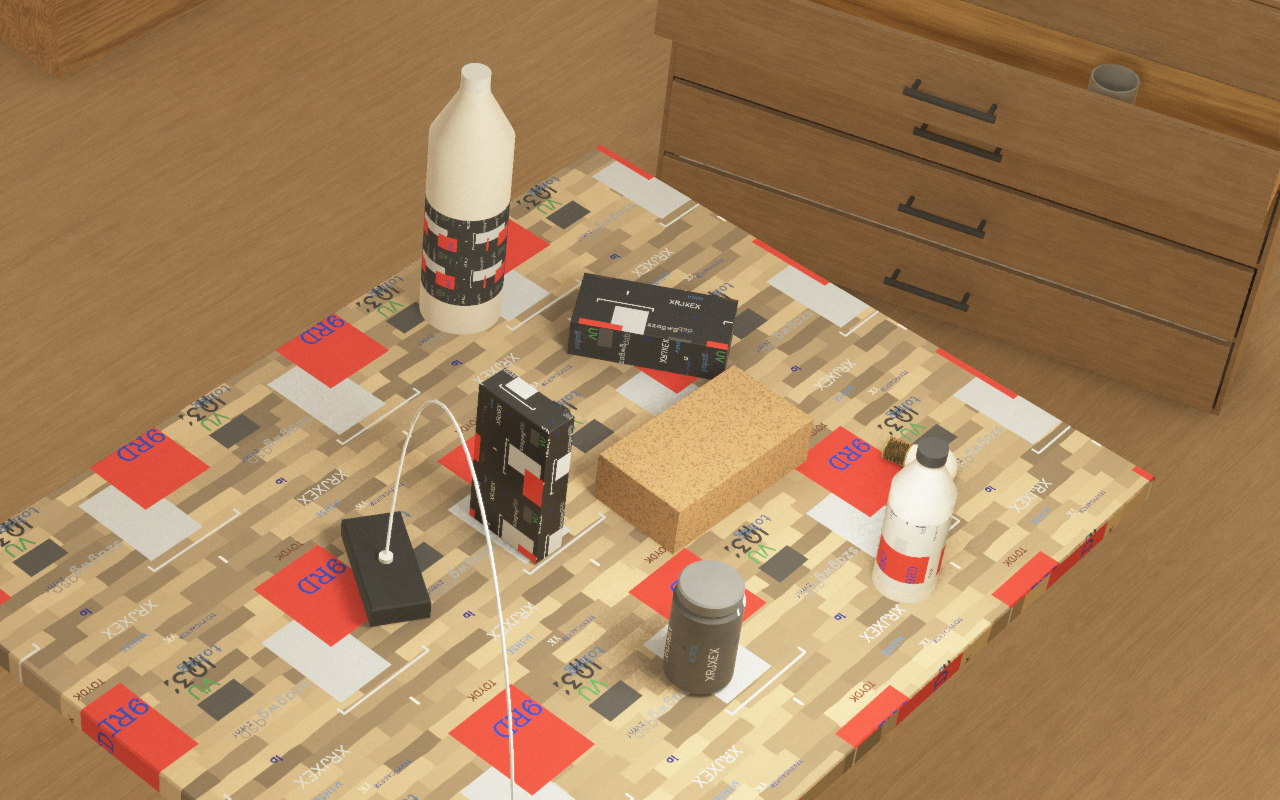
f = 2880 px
Prompt: What is the distance between the box at pixel column 652, row 326 and the jar at pixel column 704, row 627, measured point to point? (Unit: meters)
Response: roughly 0.48m

Prompt: What is the distance between pixel column 411, row 244 and the bottle at pixel column 467, row 208, measured point to point? (Unit: meters)
Response: roughly 1.34m

Prompt: What is the distance between pixel column 1150, row 486 and pixel column 706, row 423, measured point to point? (Unit: meters)
Response: roughly 0.48m

Prompt: What is the distance between pixel column 609, row 314 and pixel column 407, row 243, measured point to point? (Unit: meters)
Response: roughly 1.28m

Prompt: What is the distance between pixel column 1037, row 279 and pixel column 423, row 276, measured point to point? (Unit: meters)
Response: roughly 1.35m

Prompt: Identify the one closer to the camera: the box at pixel column 652, row 326 or pixel column 411, row 244.
Response: the box at pixel column 652, row 326

